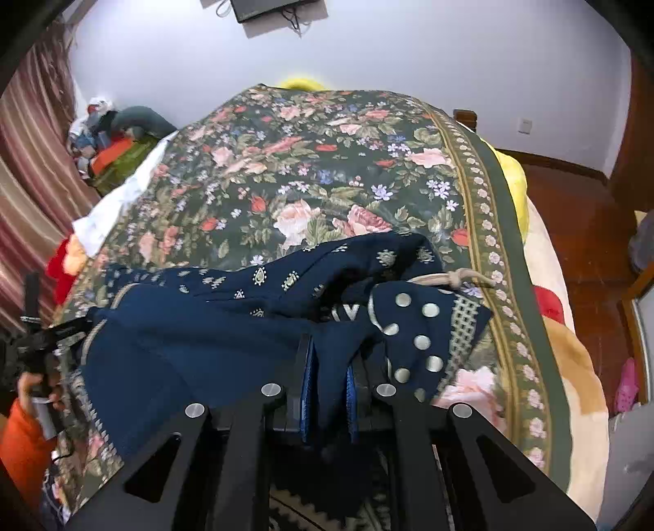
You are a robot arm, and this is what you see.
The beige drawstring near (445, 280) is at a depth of 13.5 cm.
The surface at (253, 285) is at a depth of 14.4 cm.
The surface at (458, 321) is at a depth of 11.9 cm.
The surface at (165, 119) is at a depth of 116.3 cm.
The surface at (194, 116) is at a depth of 117.1 cm.
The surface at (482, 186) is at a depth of 21.9 cm.
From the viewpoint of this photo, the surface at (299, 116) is 45.6 cm away.
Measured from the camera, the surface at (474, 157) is 24.1 cm away.
